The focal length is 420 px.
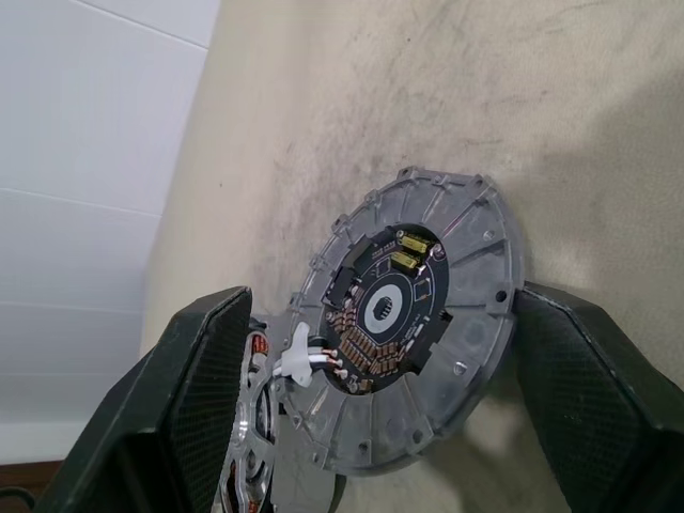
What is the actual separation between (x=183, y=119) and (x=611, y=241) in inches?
29.07

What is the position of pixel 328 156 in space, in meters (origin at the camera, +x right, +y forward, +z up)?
(-0.005, 0.205, 0.049)

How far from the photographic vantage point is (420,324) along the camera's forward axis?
0.110 meters

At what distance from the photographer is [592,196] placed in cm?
8.9

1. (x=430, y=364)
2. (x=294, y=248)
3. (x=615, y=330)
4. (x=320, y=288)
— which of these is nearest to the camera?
(x=615, y=330)

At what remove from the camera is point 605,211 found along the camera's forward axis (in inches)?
3.40

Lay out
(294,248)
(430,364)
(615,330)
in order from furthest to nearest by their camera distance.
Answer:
(294,248)
(430,364)
(615,330)

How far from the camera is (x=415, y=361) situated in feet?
0.350

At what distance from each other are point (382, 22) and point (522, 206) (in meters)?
0.121

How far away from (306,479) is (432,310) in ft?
0.272

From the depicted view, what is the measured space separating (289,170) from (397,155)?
10.9 cm

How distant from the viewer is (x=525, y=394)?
9.0cm

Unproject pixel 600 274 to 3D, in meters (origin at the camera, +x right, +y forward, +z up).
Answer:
(0.053, 0.084, -0.004)

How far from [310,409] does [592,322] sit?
86 millimetres

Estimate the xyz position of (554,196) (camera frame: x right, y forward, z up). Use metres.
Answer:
(0.050, 0.096, 0.014)

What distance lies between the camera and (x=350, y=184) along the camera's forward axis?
18.2 centimetres

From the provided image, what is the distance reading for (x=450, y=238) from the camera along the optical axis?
0.359 feet

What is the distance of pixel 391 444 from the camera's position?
0.333 feet

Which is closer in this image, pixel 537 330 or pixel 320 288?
pixel 537 330

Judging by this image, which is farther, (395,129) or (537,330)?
(395,129)

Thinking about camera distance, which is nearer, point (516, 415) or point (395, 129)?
point (516, 415)

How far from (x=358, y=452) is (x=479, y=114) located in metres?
0.099

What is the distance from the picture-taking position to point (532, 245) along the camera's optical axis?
98 mm
